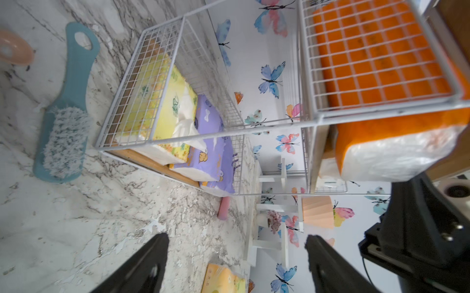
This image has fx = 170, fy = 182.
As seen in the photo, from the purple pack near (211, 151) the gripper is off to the right.
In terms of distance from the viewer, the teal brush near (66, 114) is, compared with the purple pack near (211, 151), closer.
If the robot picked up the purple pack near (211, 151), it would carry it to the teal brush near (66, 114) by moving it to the left in the frame.
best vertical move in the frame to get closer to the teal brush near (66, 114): up
